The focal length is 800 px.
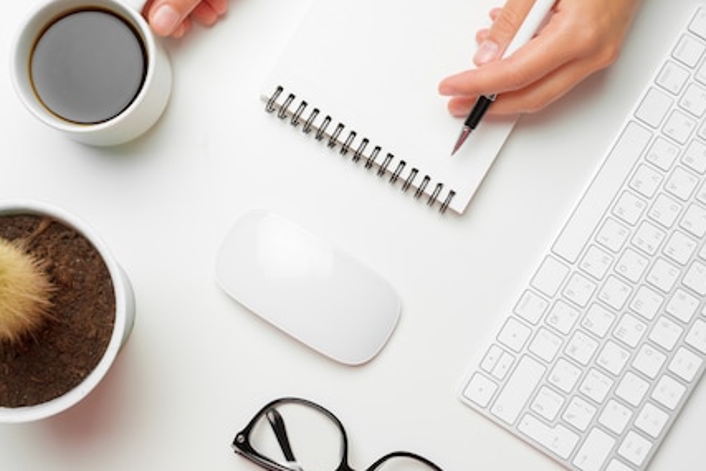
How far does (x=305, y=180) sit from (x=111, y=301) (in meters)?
0.21

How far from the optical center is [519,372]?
670mm

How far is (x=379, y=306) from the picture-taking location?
67 cm

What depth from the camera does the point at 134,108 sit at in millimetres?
618

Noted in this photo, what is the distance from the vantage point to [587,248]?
673 mm

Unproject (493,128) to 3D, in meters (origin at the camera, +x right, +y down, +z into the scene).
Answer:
(0.12, -0.09, 0.68)

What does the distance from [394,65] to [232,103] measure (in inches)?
5.7

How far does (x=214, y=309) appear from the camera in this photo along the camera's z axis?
2.24ft

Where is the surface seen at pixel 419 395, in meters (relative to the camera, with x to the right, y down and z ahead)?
(0.06, 0.14, 0.68)

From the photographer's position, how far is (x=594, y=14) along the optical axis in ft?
2.12

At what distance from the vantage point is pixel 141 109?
632mm

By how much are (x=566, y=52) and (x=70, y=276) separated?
1.36ft

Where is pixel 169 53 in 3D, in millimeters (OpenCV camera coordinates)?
(-159, -158, 695)

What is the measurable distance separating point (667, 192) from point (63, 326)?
1.61 ft

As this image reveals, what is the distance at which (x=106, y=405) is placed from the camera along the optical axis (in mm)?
673

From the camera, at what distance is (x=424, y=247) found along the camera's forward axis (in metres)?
0.69

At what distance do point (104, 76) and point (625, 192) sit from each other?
0.44 metres

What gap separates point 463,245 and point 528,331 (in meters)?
0.09
